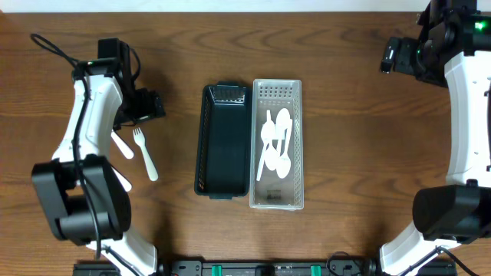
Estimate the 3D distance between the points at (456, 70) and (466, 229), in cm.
21.5
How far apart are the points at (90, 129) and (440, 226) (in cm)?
49.9
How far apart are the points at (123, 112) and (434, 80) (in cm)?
60.7
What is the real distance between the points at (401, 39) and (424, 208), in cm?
33.1
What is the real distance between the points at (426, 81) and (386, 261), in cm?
34.9
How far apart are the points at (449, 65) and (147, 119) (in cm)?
58.4
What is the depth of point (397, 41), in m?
0.671
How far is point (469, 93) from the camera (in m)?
0.451
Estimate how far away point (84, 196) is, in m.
0.492
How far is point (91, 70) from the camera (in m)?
0.584
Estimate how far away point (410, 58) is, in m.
0.648
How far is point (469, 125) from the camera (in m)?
0.445
